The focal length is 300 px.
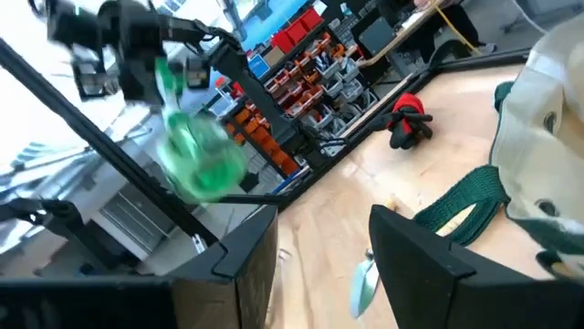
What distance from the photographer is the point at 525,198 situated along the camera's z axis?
0.452ft

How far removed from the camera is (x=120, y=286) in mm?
35

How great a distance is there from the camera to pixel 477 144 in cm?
40.7

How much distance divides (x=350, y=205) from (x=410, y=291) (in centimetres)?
46.8

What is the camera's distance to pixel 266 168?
9.976 feet

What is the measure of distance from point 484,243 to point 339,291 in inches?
7.11

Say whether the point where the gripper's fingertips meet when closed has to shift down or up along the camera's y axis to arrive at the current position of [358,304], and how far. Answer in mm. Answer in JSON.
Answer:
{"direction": "down", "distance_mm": 142}

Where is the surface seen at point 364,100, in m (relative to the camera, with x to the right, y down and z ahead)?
(0.575, -0.534, 2.391)

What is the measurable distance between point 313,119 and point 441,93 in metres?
1.790

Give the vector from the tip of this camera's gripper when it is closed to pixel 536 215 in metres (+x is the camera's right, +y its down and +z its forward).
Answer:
(0.091, 0.002, 0.013)

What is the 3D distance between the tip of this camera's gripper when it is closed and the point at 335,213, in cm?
45.7

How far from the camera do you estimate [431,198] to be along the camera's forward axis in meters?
0.391

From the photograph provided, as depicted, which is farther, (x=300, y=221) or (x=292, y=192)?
(x=292, y=192)

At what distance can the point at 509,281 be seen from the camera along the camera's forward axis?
55 mm

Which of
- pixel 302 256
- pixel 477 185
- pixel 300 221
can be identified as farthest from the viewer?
pixel 300 221

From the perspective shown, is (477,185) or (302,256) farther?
(302,256)

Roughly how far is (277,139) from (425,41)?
280.4 cm

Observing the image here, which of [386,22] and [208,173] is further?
[386,22]

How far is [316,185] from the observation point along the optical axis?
743mm

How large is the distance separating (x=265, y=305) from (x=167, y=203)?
2.422ft

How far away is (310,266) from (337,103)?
209.7 cm

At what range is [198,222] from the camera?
781mm

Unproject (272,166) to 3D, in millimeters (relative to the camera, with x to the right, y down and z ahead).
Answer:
(-216, 9, 2987)

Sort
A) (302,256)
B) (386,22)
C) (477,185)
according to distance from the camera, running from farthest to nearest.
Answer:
(386,22) > (302,256) > (477,185)

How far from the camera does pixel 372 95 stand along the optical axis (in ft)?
7.799

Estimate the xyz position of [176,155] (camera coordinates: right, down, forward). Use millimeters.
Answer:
(-122, -11, 306)

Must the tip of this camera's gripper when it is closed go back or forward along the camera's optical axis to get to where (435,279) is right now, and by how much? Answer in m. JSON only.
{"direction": "back", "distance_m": 0.045}
